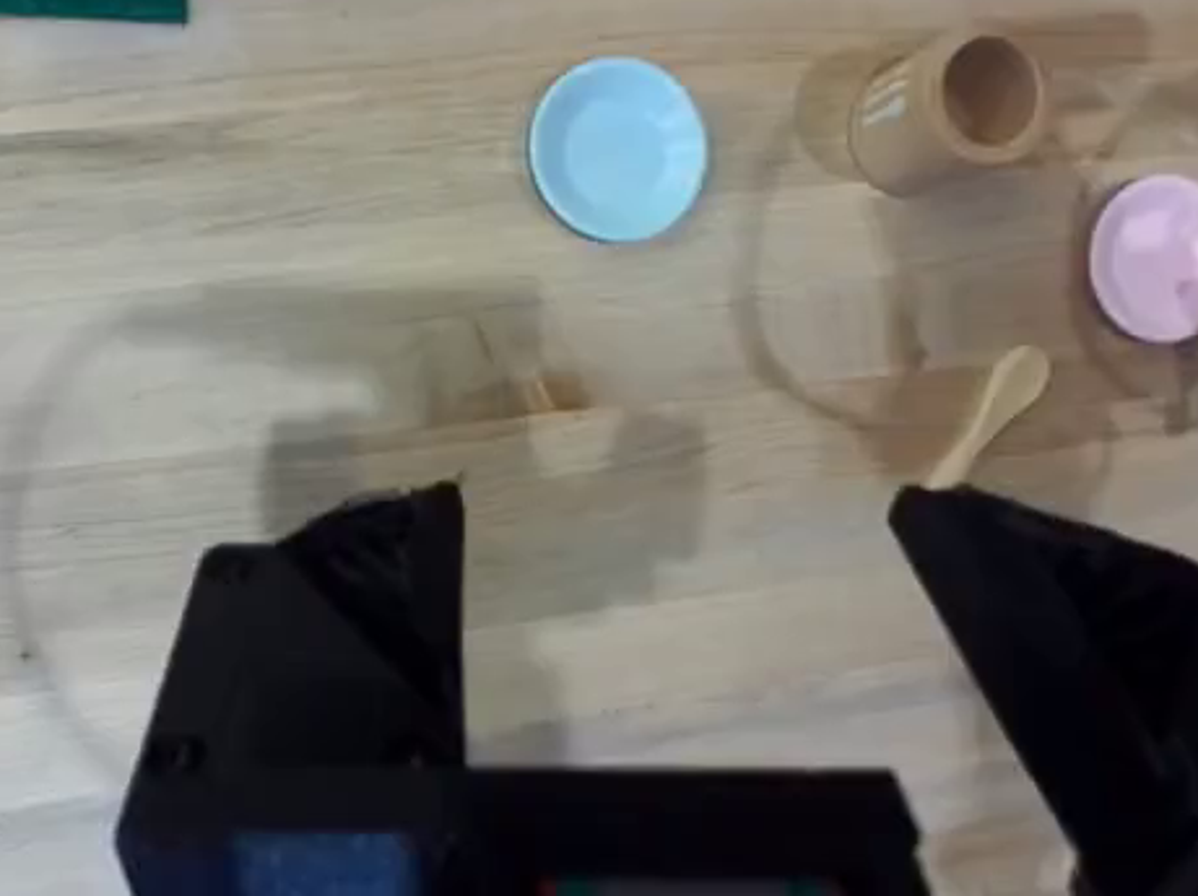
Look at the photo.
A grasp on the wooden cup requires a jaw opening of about 5.3 centimetres.
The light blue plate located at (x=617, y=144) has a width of 7.8 centimetres.
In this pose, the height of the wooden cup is 5.9 centimetres.
